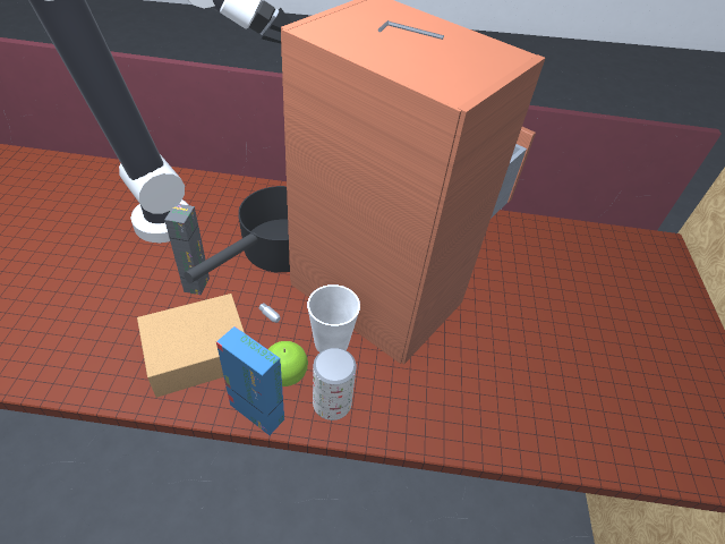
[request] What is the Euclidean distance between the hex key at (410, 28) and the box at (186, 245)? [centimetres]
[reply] About 51.9 cm
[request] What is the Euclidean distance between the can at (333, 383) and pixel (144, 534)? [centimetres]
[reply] About 100.1 cm
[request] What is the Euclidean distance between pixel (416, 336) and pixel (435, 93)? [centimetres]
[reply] About 44.5 cm
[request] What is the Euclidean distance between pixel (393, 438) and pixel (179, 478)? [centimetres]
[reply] About 94.7 cm
